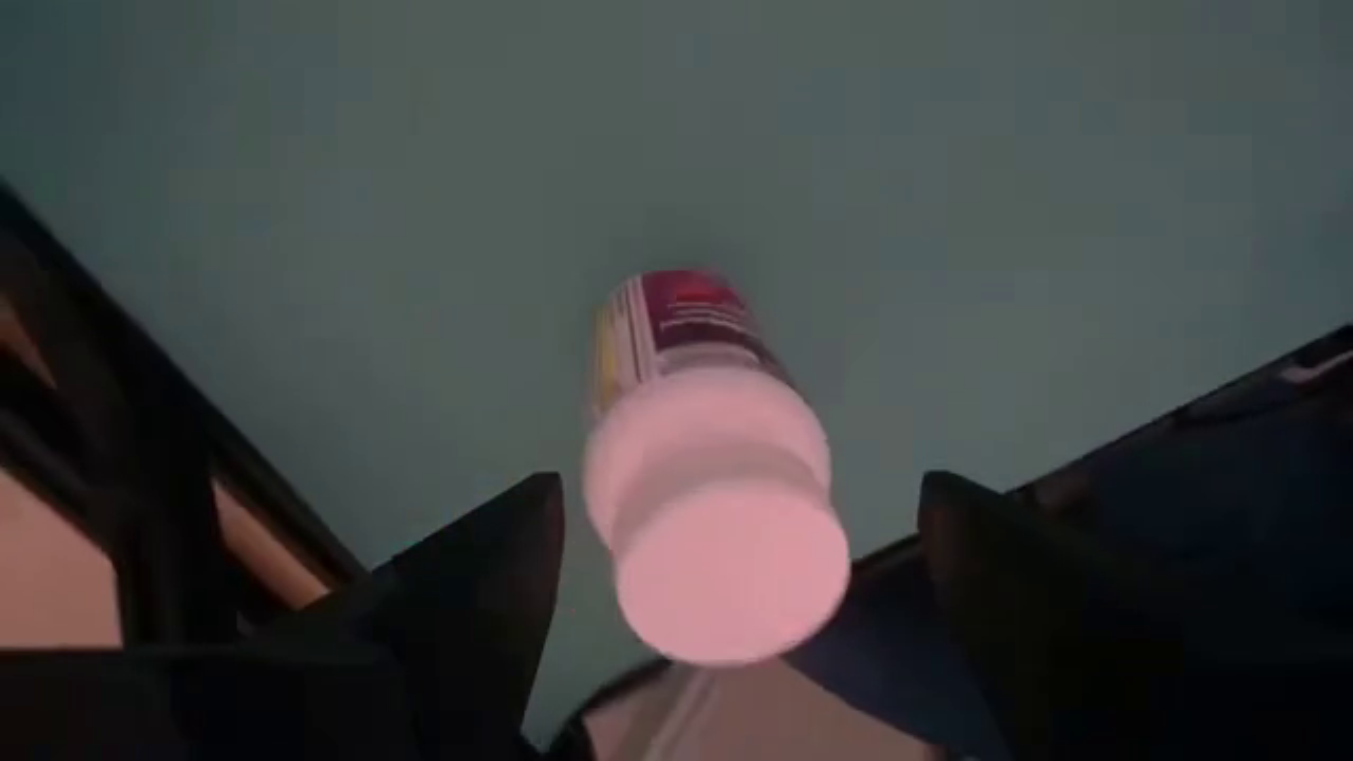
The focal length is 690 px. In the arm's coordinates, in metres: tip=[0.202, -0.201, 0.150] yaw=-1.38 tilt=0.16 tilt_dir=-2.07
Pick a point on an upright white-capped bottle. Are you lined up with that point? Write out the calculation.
Upright white-capped bottle: pixel (709, 529)
Spot straight below the gripper: (707, 396)
Gap right in the picture ~ -0.003 m
Gap up in the picture ~ -0.020 m
Picture right, in the arm's axes = (cos(yaw), sin(yaw)) = (cos(-1.38), sin(-1.38)) = (0.190, -0.982)
Picture up, in the arm's axes = (-sin(yaw), cos(yaw)) = (0.982, 0.190)
Move = gap right * picture right + gap up * picture up = -0.003 * (0.190, -0.982) + (-0.020) * (0.982, 0.190) = (-0.020, -0.001) m
Goal = tip + move = (0.202, -0.201) + (-0.020, -0.001) = (0.182, -0.202) m
Distance to move = sqrt((-0.020)**2 + (-0.001)**2) = 0.02002 m
Lined up (within 0.02 m)? 0.02002 >= 0.02, so no
